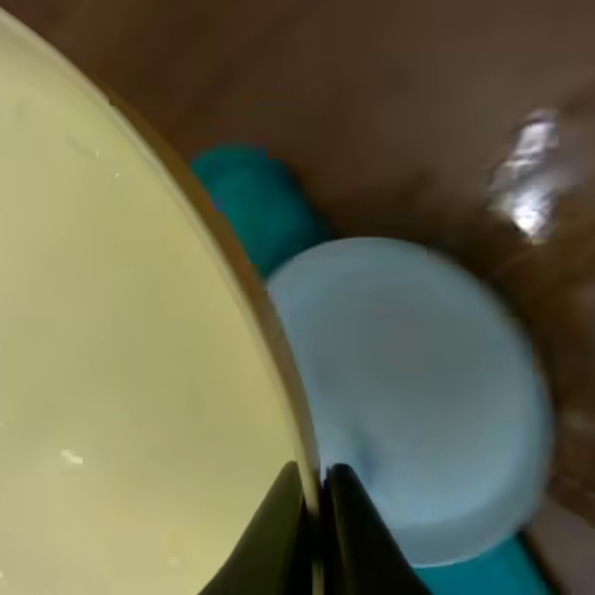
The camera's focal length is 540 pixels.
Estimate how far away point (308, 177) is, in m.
0.338
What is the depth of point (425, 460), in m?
0.315
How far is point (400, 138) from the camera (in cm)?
31.1
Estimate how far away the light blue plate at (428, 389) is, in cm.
31.2
